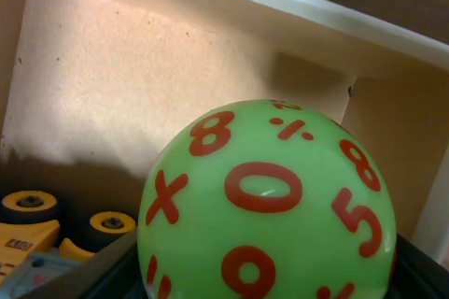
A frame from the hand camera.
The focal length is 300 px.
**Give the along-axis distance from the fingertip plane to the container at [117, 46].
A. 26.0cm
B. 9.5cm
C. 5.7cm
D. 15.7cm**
B

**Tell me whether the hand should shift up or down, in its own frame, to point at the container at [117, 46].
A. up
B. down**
A

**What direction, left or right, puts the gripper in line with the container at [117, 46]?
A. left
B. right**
A

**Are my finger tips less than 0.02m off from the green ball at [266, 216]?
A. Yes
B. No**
B

